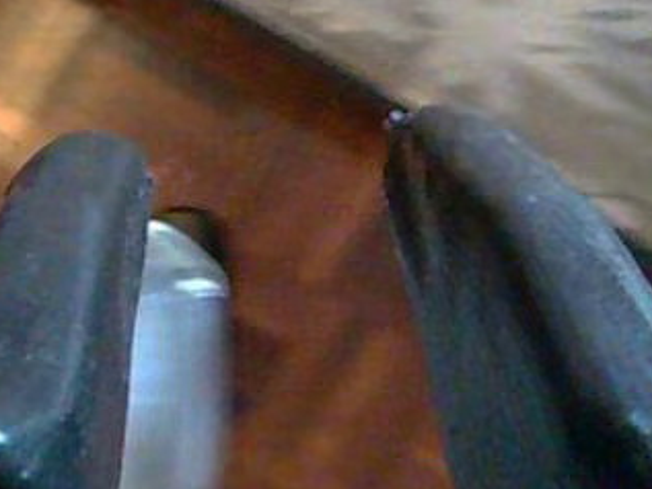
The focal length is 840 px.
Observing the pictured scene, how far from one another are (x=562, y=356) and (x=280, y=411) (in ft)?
2.02

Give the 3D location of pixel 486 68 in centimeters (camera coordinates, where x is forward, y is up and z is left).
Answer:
(39.1, 8.3, -7.4)

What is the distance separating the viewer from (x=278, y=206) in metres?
0.64

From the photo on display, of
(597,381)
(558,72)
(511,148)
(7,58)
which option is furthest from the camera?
(7,58)

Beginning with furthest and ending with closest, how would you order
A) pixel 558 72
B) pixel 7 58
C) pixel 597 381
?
pixel 7 58 → pixel 558 72 → pixel 597 381

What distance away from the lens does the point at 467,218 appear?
7.8 centimetres

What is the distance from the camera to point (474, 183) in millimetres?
78

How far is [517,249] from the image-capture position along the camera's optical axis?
2.73 inches

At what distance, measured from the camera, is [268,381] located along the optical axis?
25.97 inches

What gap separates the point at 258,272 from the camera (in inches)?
25.56

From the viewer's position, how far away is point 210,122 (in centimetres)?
62.9

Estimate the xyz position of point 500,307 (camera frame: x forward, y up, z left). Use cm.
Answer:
(7.0, -0.5, -1.4)

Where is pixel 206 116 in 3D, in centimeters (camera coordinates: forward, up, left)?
(62.8, 9.9, 9.4)

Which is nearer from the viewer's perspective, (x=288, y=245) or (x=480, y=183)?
(x=480, y=183)

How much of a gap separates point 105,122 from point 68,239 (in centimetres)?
58.0

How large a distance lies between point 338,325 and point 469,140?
58.0 centimetres

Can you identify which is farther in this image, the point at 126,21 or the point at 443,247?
the point at 126,21

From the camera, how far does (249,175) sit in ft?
2.09

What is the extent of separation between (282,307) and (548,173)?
0.58 m

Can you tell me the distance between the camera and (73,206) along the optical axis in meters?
0.07

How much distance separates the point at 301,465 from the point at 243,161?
9.81 inches

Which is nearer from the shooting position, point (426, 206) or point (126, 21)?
point (426, 206)
